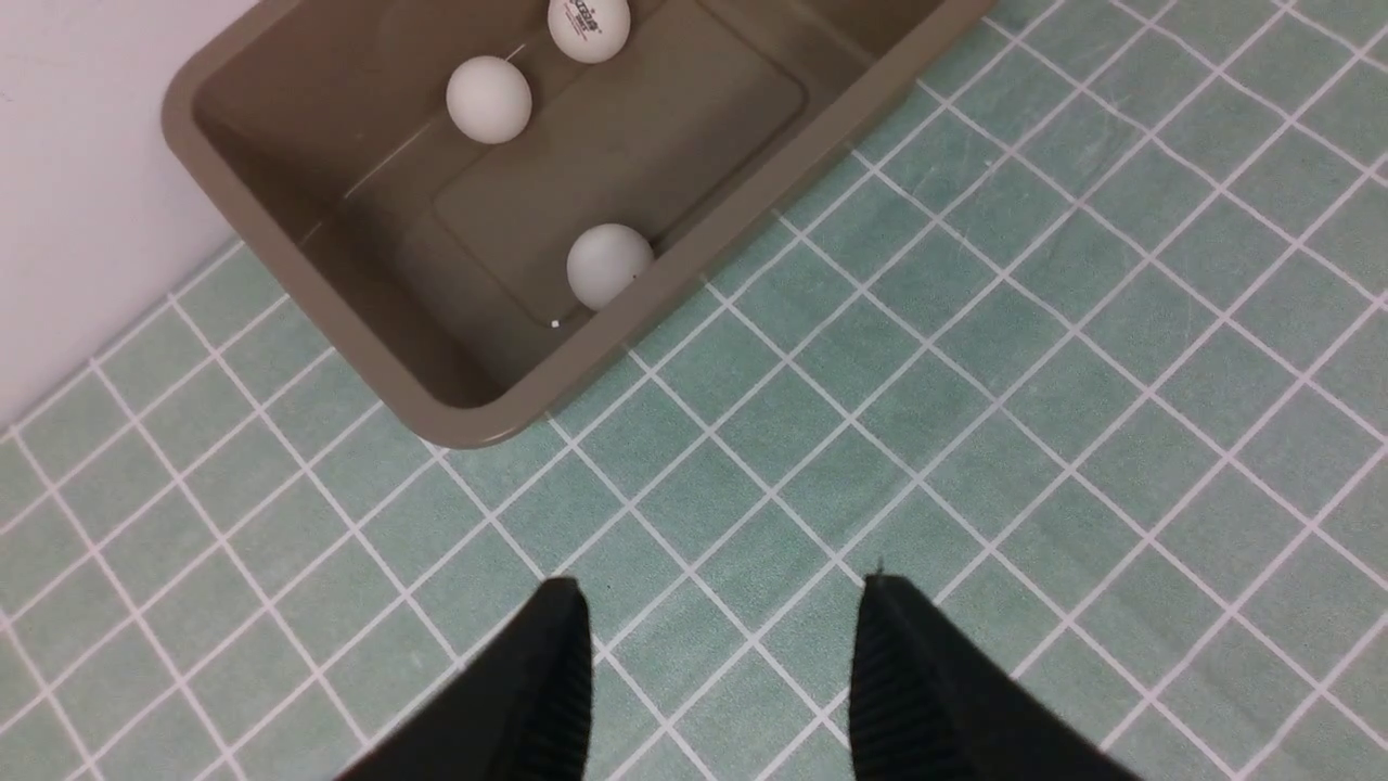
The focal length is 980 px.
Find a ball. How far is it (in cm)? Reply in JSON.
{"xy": [489, 90], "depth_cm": 45.2}
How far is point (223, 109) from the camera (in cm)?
41.7
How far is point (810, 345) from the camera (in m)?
0.432
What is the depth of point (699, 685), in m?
0.392
